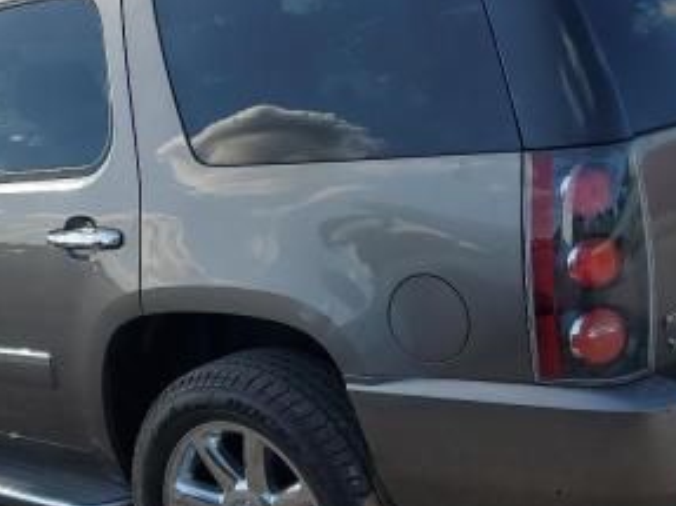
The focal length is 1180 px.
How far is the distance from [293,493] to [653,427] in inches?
35.5

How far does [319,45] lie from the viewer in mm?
2816

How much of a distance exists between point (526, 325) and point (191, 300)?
90 cm

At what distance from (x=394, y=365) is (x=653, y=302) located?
21.8 inches

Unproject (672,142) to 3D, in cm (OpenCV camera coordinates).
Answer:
(70, -23, 256)

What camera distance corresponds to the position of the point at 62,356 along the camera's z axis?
3.26m

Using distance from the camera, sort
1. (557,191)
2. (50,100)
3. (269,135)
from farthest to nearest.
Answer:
(50,100) > (269,135) > (557,191)

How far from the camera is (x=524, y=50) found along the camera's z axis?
2.50 metres

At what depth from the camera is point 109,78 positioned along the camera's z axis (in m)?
3.20

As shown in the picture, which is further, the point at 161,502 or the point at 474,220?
the point at 161,502

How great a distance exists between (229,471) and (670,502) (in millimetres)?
1088

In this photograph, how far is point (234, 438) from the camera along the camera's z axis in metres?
3.00

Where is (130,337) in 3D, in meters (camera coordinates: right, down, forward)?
(-0.56, 0.23, 3.19)

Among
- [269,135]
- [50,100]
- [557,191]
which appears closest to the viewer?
[557,191]

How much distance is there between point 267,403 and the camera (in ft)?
9.15

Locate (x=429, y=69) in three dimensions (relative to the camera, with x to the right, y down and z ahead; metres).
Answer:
(0.20, -0.40, 2.62)

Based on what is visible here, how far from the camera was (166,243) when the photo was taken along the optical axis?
9.76ft

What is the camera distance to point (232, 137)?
2.93 m

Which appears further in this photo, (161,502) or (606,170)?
(161,502)

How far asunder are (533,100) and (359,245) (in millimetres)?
490

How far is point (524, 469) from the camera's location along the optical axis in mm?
2499

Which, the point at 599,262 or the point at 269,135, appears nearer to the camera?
the point at 599,262

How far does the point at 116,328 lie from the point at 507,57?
127cm
